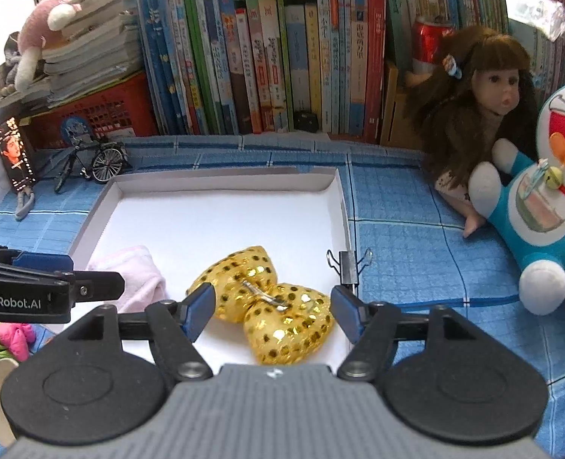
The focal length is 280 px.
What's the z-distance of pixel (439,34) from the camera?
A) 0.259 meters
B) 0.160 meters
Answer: A
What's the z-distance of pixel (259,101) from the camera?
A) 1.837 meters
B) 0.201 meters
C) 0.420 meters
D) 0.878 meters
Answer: C
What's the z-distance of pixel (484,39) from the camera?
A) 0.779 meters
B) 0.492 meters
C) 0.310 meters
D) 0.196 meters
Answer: D
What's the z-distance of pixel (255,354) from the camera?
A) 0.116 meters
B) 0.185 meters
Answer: B
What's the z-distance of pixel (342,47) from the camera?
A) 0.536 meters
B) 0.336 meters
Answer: B
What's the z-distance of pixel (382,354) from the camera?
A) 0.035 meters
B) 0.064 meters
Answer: B
